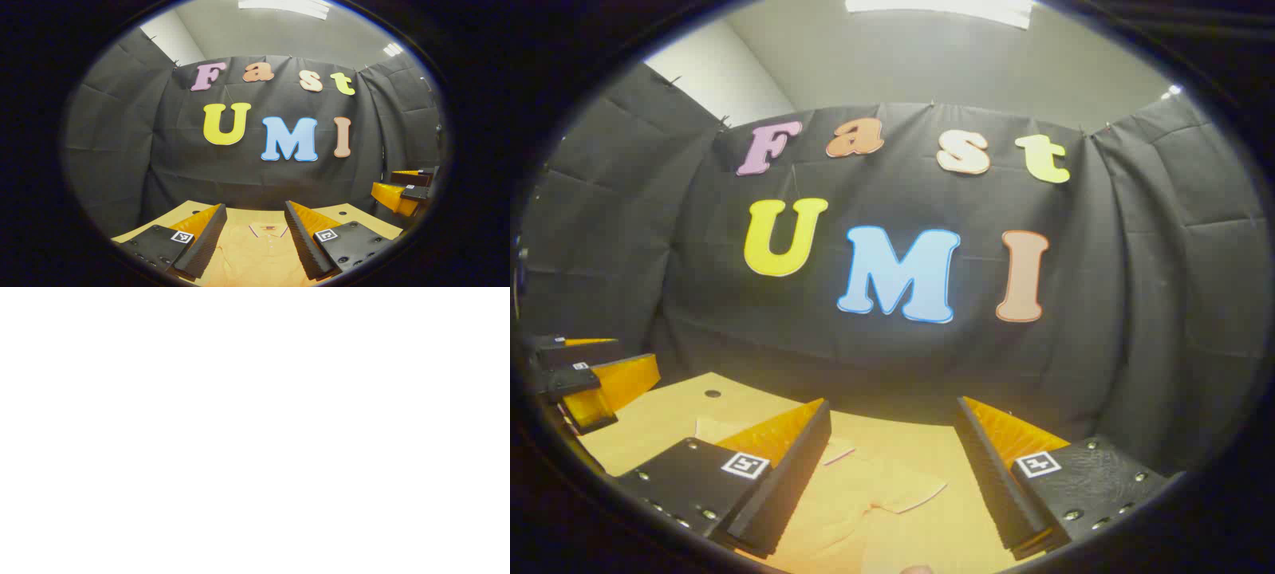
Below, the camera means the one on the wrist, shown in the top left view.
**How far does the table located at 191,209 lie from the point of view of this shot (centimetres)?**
65.7 cm

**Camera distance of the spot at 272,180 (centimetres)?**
82.2 cm

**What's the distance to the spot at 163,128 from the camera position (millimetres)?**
900 mm

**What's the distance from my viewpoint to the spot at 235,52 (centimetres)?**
164.0 cm

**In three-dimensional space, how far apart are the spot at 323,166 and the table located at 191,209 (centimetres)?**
94.2 cm

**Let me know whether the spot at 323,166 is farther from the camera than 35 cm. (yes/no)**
yes

